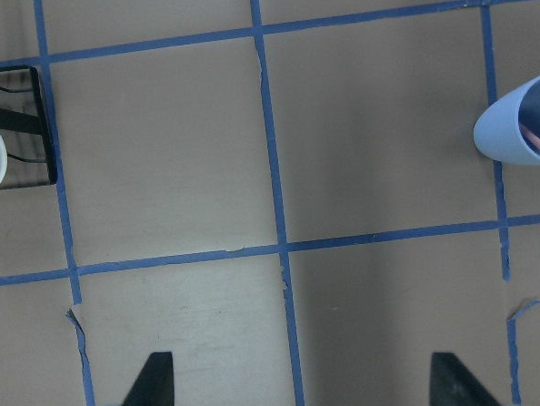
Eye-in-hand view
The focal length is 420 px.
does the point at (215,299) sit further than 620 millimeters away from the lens no
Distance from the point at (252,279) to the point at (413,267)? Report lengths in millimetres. 179 millimeters
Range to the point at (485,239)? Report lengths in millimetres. 463 millimeters
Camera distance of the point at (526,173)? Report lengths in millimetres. 460 millimeters
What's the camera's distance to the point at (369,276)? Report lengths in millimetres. 469 millimeters
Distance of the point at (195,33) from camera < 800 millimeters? yes
